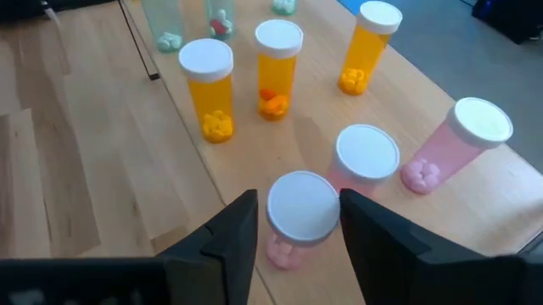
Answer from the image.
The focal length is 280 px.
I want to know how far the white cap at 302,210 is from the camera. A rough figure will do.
Approximately 0.10 m
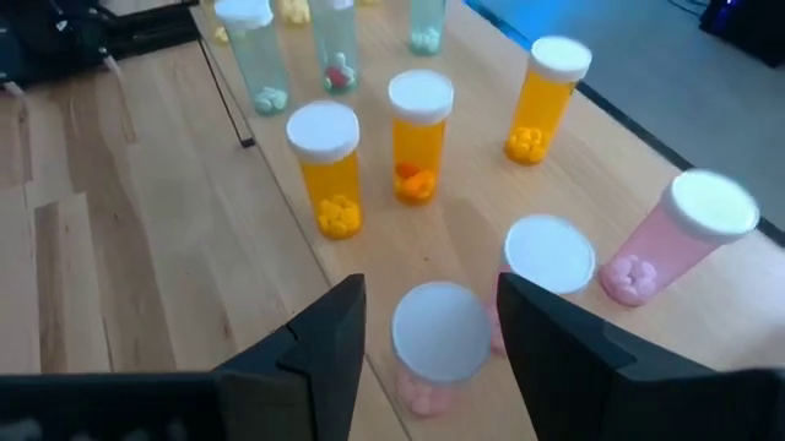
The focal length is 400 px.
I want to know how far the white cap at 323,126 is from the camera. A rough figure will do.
Approximately 0.15 m
